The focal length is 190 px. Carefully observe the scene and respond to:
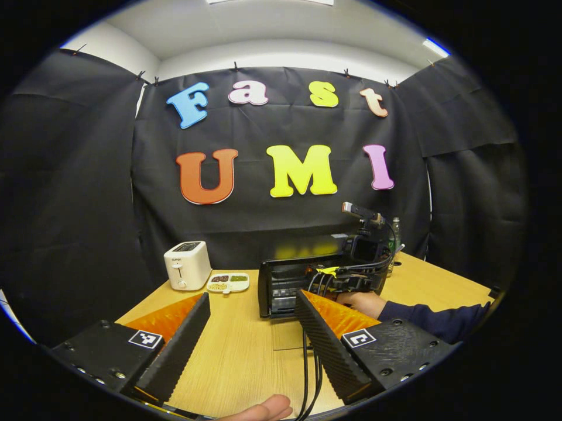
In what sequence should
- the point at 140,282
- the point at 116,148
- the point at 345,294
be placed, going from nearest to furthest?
1. the point at 345,294
2. the point at 116,148
3. the point at 140,282

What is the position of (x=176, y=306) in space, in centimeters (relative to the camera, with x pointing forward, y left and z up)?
(10.0, 7.1, -7.8)

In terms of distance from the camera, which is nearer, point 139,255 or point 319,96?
point 139,255

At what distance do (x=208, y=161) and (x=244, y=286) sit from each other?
631 millimetres

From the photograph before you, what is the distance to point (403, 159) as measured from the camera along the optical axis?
0.91 m

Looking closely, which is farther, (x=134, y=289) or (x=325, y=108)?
(x=325, y=108)

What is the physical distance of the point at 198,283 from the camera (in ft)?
1.69

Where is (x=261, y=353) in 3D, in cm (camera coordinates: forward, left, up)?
(26.2, 2.3, -31.9)

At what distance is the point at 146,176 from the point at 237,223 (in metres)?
0.52

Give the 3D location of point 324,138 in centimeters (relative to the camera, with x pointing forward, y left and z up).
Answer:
(88.4, -23.6, 42.1)

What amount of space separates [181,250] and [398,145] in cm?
127.9

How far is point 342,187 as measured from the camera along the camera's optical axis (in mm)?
878

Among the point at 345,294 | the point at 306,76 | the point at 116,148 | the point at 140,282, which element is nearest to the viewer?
the point at 345,294

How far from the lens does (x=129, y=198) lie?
2.151 feet

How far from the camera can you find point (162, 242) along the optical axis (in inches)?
29.54

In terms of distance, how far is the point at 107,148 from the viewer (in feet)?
1.68

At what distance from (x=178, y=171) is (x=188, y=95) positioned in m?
0.53

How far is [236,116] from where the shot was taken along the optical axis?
2.654ft

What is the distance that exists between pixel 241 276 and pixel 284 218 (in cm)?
34.7

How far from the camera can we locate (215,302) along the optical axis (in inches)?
17.86

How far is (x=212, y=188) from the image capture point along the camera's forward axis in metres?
0.79

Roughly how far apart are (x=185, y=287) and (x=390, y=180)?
111.8 centimetres
